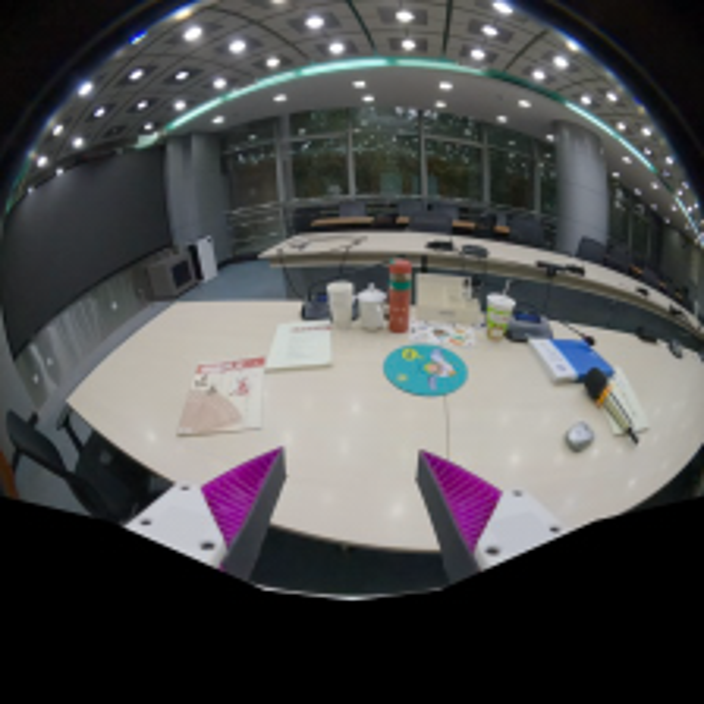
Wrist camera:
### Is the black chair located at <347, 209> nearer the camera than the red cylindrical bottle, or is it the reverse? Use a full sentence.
Looking at the black chair located at <347, 209> and the red cylindrical bottle, the camera sits closer to the red cylindrical bottle.

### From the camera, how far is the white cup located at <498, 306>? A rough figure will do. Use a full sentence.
The distance between the camera and the white cup located at <498, 306> comes out to 0.72 m.

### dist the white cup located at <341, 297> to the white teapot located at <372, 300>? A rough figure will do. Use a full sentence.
The straight-line distance between the white cup located at <341, 297> and the white teapot located at <372, 300> is 0.10 m.

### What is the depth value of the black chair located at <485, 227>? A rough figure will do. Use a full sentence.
Judging by eye, the black chair located at <485, 227> is 2.64 m from the camera.

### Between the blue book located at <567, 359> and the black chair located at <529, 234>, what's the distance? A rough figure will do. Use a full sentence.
In the real scene, the blue book located at <567, 359> and the black chair located at <529, 234> are separated by 2.97 m, point to point.

